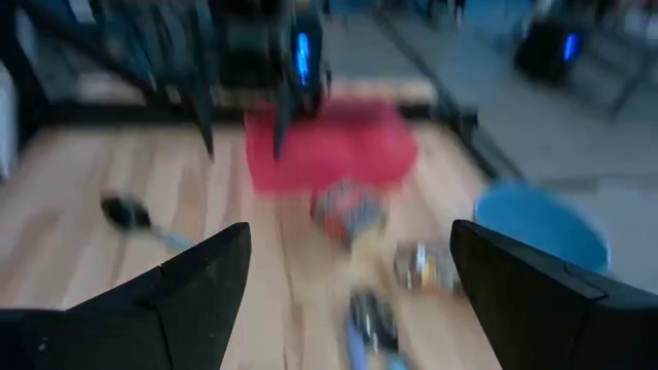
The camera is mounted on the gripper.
Looking at this photo, what's the depth of the surface at (458, 297) (cm)? A rough figure will do. -> ~39 cm
Looking at this photo, what's the depth of the surface at (466, 54) (cm)? A rough figure will do. -> ~344 cm
Looking at this photo, what's the depth of the surface at (167, 311) (cm)? A rough figure will do. -> ~6 cm
Looking at this photo, what's the depth of the surface at (364, 356) (cm)? A rough figure will do. -> ~33 cm
